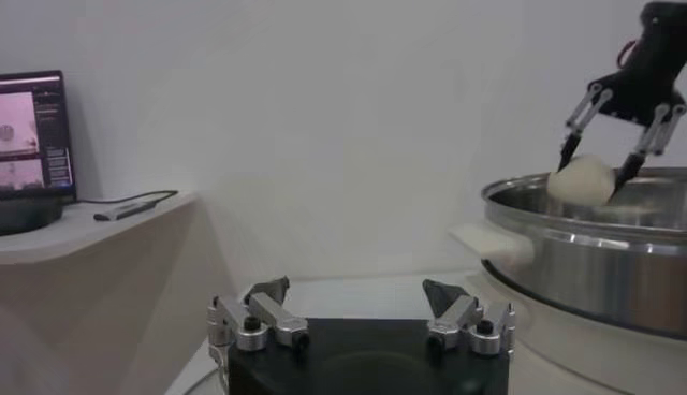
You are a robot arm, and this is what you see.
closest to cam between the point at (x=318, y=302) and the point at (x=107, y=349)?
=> point at (x=318, y=302)
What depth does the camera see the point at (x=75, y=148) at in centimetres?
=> 70.7
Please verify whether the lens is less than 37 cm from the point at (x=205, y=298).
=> no
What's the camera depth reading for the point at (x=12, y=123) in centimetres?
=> 66.5
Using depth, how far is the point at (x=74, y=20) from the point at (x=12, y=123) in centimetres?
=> 22.8
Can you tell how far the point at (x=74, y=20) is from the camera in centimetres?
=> 66.4
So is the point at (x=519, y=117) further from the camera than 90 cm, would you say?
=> no
